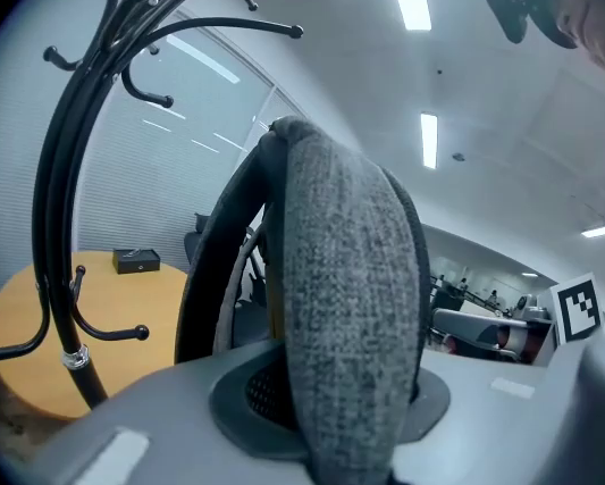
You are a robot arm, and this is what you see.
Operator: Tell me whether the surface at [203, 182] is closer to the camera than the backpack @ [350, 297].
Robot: No.
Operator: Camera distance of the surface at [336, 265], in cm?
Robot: In this image, the depth of the surface at [336, 265] is roughly 6.0 cm.
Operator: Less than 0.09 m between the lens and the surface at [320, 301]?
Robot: Yes.
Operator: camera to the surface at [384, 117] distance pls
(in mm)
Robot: The surface at [384, 117] lies at roughly 2226 mm from the camera.
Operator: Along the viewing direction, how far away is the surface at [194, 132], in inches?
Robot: In camera coordinates, the surface at [194, 132] has a depth of 41.3 in.
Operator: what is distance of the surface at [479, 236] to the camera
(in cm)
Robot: The surface at [479, 236] appears at a camera distance of 254.7 cm.
